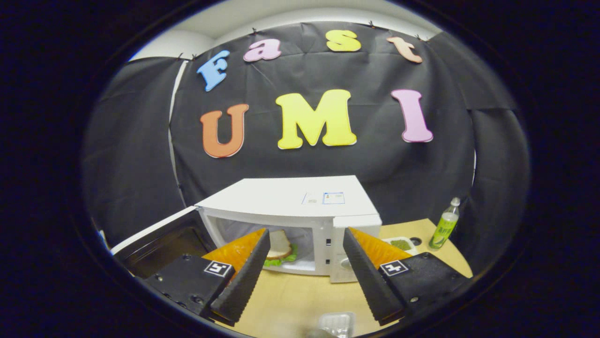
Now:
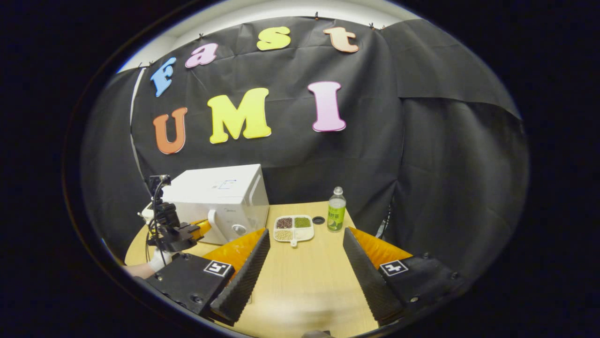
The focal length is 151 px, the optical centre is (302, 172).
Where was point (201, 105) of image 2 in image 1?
[267, 103]
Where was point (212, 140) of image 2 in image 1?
[280, 144]
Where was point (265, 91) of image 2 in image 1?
[347, 93]
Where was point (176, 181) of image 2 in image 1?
[231, 190]
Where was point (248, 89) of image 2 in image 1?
[326, 90]
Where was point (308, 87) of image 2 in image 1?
[392, 94]
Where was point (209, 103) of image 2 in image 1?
[278, 101]
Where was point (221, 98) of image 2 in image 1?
[294, 96]
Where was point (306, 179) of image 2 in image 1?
[392, 196]
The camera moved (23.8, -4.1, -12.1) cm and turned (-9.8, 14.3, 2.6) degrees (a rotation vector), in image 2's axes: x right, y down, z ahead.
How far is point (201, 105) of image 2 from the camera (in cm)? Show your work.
Same point in image 1: (267, 103)
Lens distortion: too large to triangulate
Estimated depth ≈ 63.4 cm
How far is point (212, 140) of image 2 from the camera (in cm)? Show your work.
Same point in image 1: (280, 144)
Lens distortion: too large to triangulate
Estimated depth ≈ 72.8 cm
